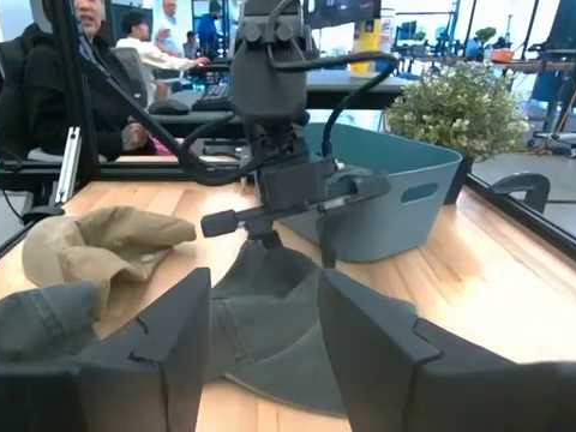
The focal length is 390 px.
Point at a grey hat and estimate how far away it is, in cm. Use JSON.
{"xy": [268, 349], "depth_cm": 34.4}
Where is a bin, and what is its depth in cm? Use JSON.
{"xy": [385, 227], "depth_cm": 44.2}
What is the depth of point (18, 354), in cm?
30.8
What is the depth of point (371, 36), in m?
1.06
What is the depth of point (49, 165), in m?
0.82
